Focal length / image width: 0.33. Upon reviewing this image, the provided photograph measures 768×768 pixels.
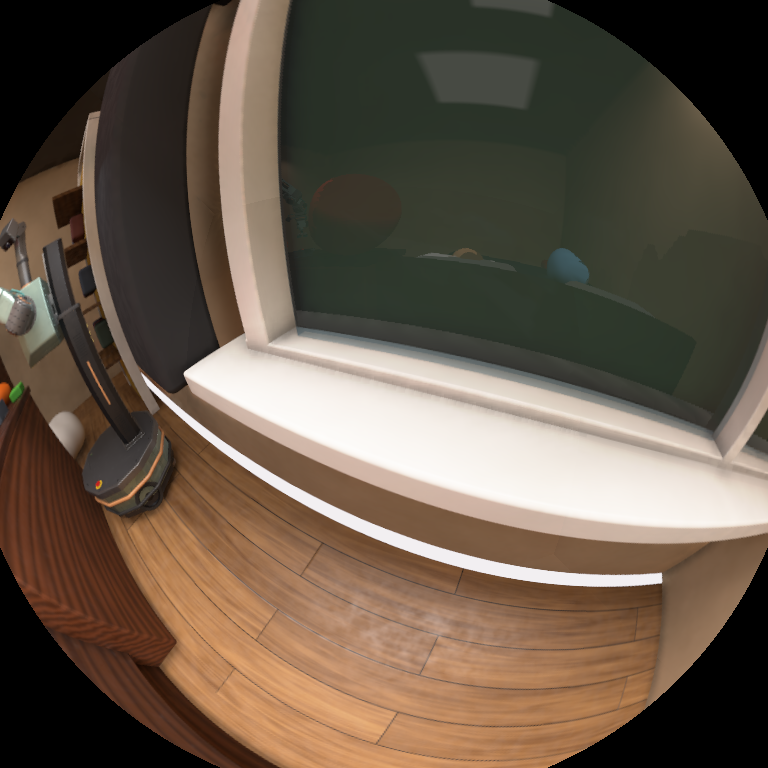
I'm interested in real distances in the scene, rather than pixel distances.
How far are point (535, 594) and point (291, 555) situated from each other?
33.50 inches

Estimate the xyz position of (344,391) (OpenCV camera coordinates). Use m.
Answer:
(-0.038, 0.007, 0.239)

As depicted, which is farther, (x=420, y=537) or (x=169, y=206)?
(x=420, y=537)

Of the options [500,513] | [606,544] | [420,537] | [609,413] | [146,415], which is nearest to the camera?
[500,513]

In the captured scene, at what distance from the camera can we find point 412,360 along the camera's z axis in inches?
10.04

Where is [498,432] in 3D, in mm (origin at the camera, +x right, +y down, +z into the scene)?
(95, 40, 191)

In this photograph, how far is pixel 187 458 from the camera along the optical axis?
0.990 metres

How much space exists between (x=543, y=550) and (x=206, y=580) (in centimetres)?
112.4

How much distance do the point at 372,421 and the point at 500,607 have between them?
0.836 m

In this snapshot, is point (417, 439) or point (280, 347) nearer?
point (417, 439)

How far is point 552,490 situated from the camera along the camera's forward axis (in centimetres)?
14.1

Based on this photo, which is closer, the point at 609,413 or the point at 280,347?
the point at 609,413

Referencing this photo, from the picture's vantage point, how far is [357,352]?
0.270m

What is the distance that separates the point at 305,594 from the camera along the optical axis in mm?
578

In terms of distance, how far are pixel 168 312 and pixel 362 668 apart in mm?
952

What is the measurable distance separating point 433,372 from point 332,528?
80.0 cm

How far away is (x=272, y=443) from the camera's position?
2.531 feet

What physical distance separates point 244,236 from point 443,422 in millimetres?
284

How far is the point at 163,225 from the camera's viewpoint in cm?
19.2

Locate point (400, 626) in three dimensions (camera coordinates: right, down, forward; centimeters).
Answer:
(4.9, 72.4, 50.1)

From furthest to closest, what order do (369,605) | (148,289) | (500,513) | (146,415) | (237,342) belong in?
(146,415)
(369,605)
(237,342)
(148,289)
(500,513)

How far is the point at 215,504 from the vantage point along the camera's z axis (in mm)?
814

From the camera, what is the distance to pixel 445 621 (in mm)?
504
